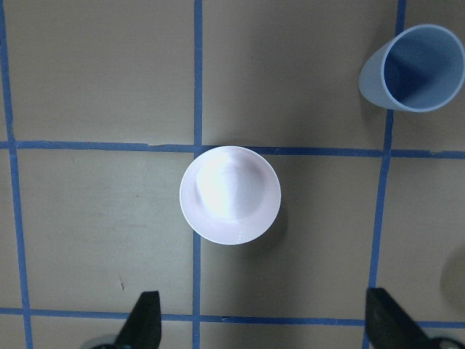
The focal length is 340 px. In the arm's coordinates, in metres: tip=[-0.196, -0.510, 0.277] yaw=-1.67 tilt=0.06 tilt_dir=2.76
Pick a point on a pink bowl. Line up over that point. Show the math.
Pink bowl: at (230, 195)
Going straight down, the gripper lands at: (247, 185)
Offset right in the image ≈ -0.022 m
Offset up in the image ≈ -0.013 m
Image right, in the arm's axes = (cos(yaw), sin(yaw)) = (cos(-1.67), sin(-1.67)) = (-0.099, -0.995)
Image up, in the arm's axes = (-sin(yaw), cos(yaw)) = (0.995, -0.099)
Move = offset right × image right + offset up × image up = -0.022 × (-0.099, -0.995) + (-0.013) × (0.995, -0.099) = (-0.011, 0.023) m
Goal = tip + move = (-0.196, -0.510) + (-0.011, 0.023) = (-0.207, -0.487) m
Length of the move = √((-0.011)² + 0.023²) = 0.025 m
Lined up before the move (within 0.02 m)? 0.025 ≥ 0.02, so no
